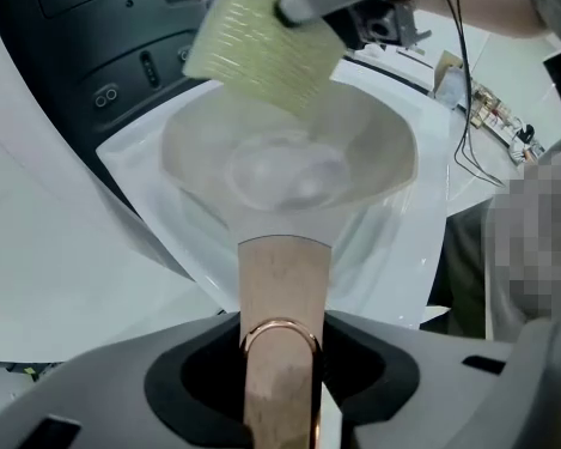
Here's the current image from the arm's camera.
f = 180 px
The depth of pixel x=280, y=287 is 3.5 inches.
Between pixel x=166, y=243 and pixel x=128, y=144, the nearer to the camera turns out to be pixel x=166, y=243.
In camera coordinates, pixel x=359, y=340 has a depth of 2.8 inches.
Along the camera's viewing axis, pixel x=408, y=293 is 6.3 inches out.
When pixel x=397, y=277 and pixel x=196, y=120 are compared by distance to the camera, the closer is pixel x=397, y=277.
